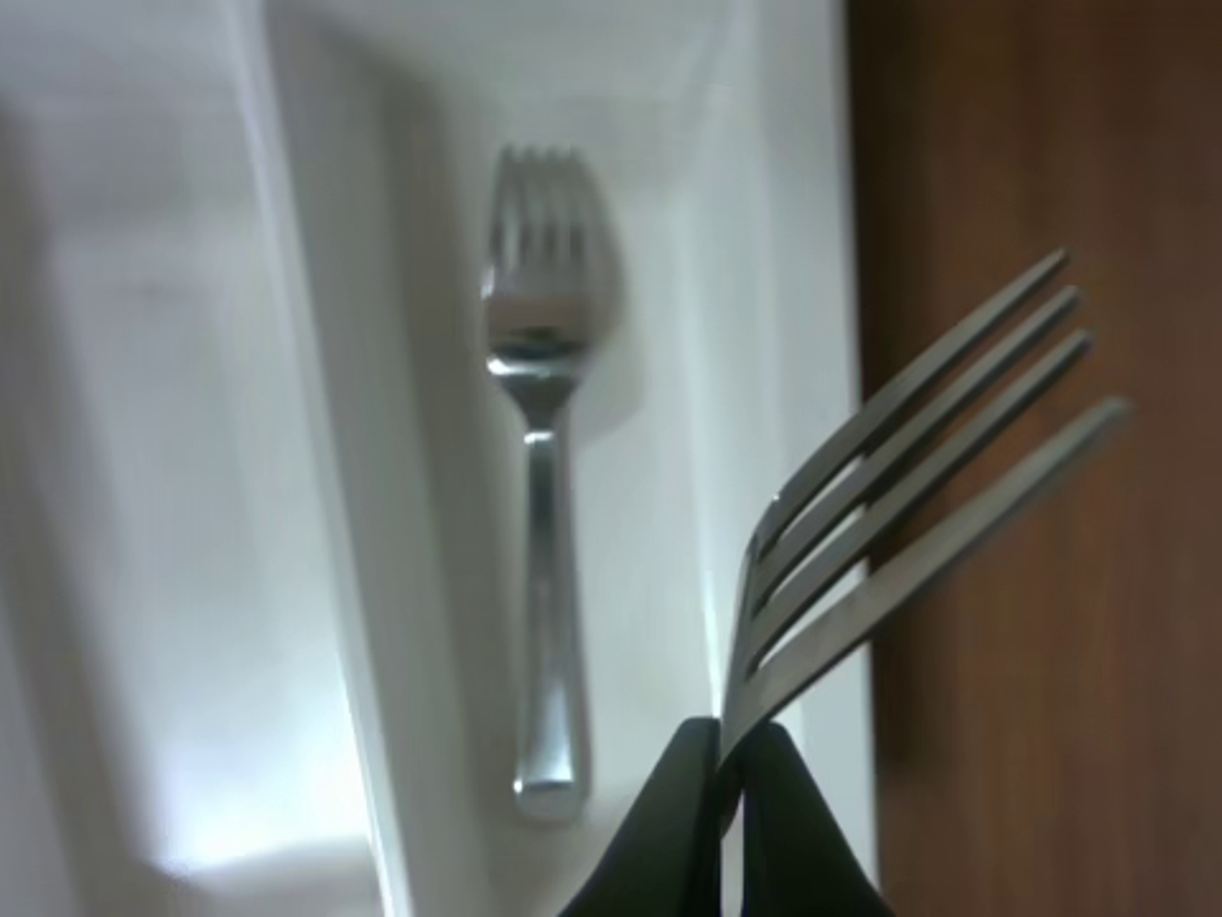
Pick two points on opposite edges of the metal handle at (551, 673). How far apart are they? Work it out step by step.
Actual size ≈ 12.0 cm
Edge pixels: (551, 424), (551, 821)
Size in the image = 821 - 424 = 397 px
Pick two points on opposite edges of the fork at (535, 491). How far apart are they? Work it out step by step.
Actual size ≈ 19.2 cm
Edge pixels: (531, 818), (541, 151)
Size in the image = √((541 - 531)² + (818 - 151)²) = 667 px
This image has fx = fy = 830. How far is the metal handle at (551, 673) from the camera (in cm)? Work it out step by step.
Distance = focal length × actual size / size in the image = 830 × 12.0 / 397 = 25.1 cm
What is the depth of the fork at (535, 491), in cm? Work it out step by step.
Distance = focal length × actual size / size in the image = 830 × 19.2 / 667 = 23.9 cm
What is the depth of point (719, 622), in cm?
25.3
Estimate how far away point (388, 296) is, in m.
0.213
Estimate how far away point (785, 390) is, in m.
0.201
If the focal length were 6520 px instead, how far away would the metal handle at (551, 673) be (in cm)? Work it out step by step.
Distance = focal length × actual size / size in the image = 6520 × 12.0 / 397 = 197.1 cm
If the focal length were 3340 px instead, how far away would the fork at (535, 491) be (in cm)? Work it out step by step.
Distance = focal length × actual size / size in the image = 3340 × 19.2 / 667 = 96.1 cm
